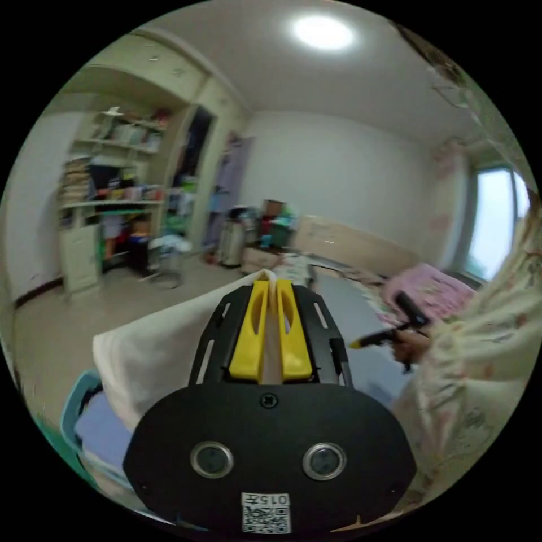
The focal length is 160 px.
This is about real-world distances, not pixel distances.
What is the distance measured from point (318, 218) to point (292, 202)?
1.525 ft

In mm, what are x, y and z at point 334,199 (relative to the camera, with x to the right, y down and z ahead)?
(937, -1162, 2118)

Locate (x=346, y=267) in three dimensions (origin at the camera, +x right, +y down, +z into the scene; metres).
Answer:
(1.026, -0.114, 2.054)

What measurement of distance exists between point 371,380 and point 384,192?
2603mm

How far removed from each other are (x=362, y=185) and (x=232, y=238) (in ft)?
6.975

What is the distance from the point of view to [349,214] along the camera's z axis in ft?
6.990

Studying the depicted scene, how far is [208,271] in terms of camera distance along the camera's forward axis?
2.149 metres

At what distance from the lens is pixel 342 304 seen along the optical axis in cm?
102.9

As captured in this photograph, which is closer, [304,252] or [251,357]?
[251,357]

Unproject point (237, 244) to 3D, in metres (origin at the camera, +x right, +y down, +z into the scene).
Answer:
(-0.515, -0.469, 2.264)

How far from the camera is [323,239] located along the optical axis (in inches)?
89.39

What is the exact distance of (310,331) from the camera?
3.05 inches

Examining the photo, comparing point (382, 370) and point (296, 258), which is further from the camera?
point (296, 258)

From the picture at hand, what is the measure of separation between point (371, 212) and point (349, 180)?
22.82 inches

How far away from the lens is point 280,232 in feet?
6.980

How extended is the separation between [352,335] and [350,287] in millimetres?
854

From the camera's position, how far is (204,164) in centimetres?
164.3

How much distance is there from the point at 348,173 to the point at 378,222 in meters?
0.881

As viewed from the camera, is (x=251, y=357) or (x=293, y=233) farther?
(x=293, y=233)

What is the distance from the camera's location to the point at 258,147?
2078mm

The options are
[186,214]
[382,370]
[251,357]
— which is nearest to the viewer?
[251,357]

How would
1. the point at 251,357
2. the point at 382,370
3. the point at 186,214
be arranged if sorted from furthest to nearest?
1. the point at 186,214
2. the point at 382,370
3. the point at 251,357

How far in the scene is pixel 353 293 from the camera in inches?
51.81
